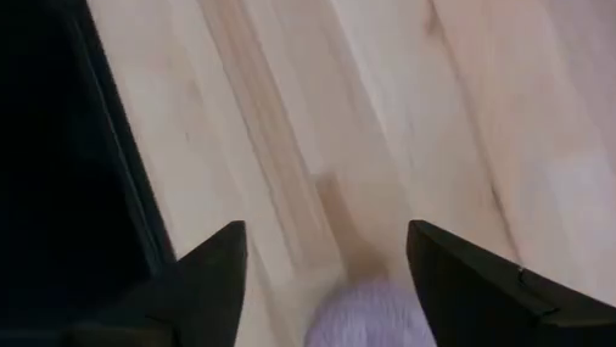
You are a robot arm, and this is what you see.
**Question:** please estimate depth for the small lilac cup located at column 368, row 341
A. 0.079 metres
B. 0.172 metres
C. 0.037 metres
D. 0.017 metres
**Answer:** B

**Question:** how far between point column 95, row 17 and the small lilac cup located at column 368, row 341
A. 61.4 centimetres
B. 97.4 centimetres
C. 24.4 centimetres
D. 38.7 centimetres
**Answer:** C

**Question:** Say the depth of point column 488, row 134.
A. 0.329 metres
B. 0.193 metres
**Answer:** B

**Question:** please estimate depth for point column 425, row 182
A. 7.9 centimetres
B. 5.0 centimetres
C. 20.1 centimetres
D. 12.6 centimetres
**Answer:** C

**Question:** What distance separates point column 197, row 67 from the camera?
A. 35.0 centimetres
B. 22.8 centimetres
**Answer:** B

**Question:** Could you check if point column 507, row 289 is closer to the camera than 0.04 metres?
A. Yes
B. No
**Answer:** B

